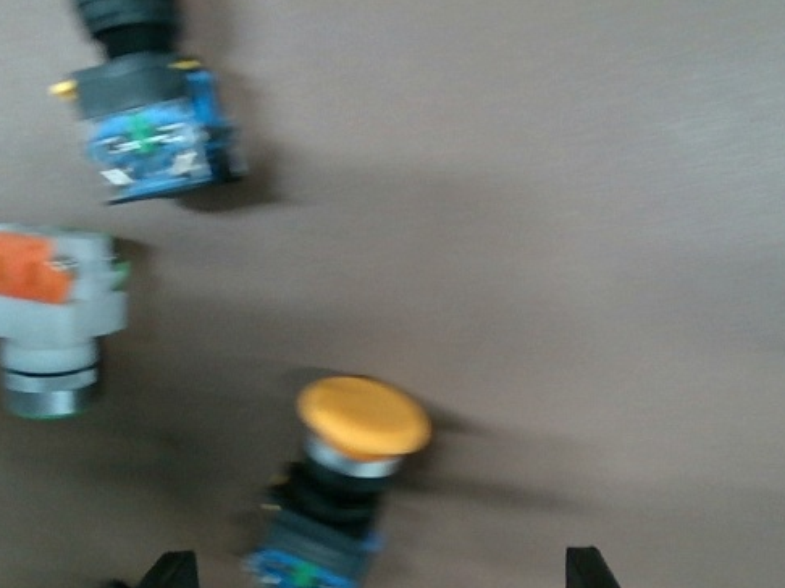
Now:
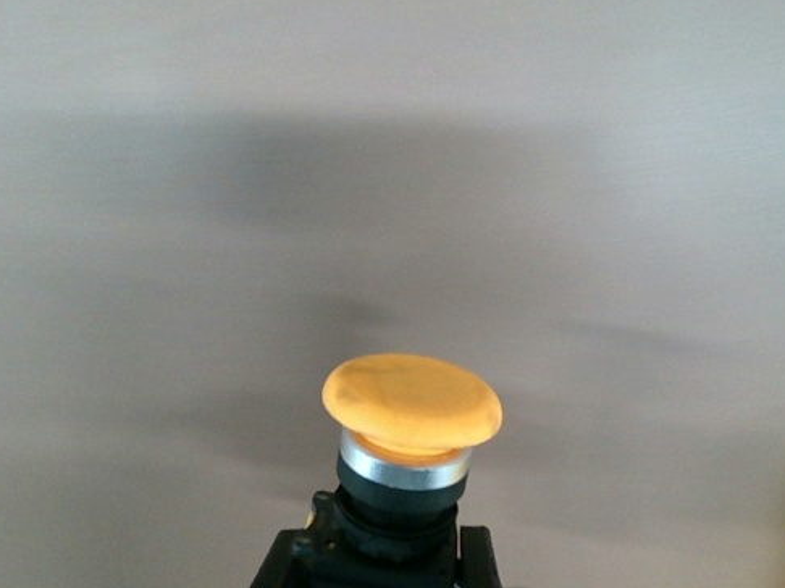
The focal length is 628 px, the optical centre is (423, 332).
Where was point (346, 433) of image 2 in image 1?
moved
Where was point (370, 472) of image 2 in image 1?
moved
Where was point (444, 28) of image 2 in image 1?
out of view
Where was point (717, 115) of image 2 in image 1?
out of view
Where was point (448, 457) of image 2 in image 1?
moved
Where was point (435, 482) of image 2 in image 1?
moved
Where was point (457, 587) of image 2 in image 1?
on the gripper
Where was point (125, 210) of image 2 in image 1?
out of view
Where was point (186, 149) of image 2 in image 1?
out of view
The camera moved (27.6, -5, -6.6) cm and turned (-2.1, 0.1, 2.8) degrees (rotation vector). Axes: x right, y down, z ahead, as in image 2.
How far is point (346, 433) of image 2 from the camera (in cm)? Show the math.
Match in image 1: it moved, so can't triangulate
Depth by eye ≈ 13.7 cm
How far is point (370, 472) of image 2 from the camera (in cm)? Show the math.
Match in image 1: it moved, so can't triangulate
Depth by eye ≈ 13.1 cm
